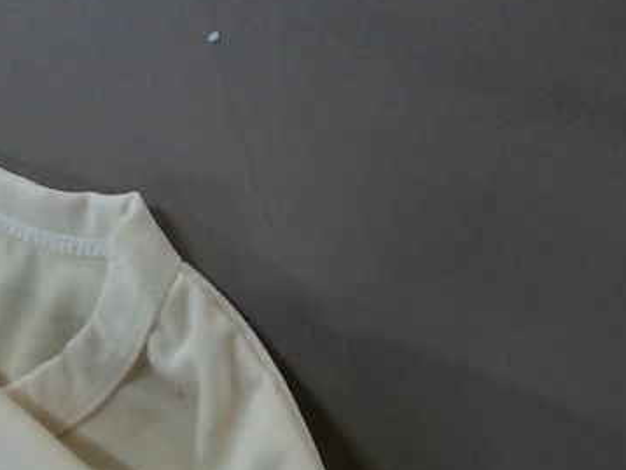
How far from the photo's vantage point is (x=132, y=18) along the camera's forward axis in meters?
0.20

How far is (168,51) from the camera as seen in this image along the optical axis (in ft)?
0.65

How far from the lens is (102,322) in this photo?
0.19 metres

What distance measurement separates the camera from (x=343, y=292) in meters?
0.19

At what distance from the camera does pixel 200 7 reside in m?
0.20

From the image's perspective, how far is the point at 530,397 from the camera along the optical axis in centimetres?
17.6

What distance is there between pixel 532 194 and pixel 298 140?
0.175 feet

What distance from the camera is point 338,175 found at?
0.19m

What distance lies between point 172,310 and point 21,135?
2.58 inches

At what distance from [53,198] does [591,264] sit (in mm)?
129

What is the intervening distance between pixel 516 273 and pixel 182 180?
81mm

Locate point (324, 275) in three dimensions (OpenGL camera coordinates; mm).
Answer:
(3, -9, -189)

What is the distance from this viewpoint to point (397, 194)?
0.18 m

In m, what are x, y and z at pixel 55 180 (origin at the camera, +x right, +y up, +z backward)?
(-0.067, 0.014, -0.208)

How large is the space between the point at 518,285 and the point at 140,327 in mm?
87

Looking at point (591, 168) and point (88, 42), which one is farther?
point (88, 42)

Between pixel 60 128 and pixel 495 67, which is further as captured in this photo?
pixel 60 128

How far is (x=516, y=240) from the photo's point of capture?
0.18m

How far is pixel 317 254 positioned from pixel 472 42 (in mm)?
57

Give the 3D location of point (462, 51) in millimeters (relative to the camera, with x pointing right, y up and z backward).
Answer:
(32, 39, -180)

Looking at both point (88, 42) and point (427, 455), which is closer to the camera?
point (427, 455)
